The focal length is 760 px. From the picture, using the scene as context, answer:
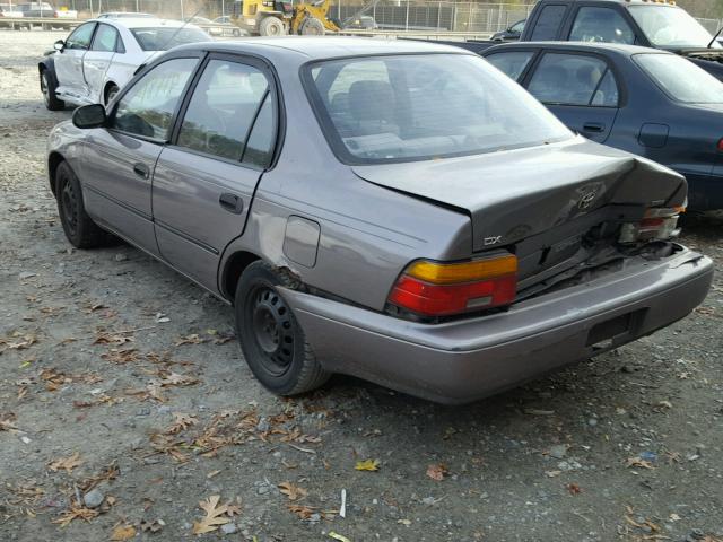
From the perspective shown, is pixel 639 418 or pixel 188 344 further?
pixel 188 344

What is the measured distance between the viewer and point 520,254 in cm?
310

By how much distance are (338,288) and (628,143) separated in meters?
4.10

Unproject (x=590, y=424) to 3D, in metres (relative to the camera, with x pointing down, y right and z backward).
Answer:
(0.72, 1.07, -3.54)

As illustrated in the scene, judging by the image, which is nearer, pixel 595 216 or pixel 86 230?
pixel 595 216

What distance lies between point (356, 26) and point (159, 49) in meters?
29.1

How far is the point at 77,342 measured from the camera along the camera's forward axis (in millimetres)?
4398

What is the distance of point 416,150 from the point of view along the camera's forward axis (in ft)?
11.5

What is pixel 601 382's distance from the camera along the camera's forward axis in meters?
3.92

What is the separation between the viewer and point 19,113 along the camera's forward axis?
44.3 ft

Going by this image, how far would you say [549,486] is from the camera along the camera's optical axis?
122 inches

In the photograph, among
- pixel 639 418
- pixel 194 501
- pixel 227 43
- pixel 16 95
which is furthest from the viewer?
pixel 16 95

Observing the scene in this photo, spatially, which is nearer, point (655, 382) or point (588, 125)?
point (655, 382)

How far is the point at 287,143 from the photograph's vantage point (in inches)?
140

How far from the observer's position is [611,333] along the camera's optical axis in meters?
3.32

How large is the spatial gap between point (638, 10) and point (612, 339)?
6.94 metres

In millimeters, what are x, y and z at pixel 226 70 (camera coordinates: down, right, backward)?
(-1108, -746, -4172)

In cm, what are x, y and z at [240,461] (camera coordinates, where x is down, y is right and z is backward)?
(82, -52, -326)

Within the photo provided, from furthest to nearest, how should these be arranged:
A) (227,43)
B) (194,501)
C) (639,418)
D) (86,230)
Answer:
(86,230) > (227,43) > (639,418) > (194,501)

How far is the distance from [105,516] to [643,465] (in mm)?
2219

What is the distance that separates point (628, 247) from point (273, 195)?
1.73 m

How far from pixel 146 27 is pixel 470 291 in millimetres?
10009

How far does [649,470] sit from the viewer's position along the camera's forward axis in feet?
10.5
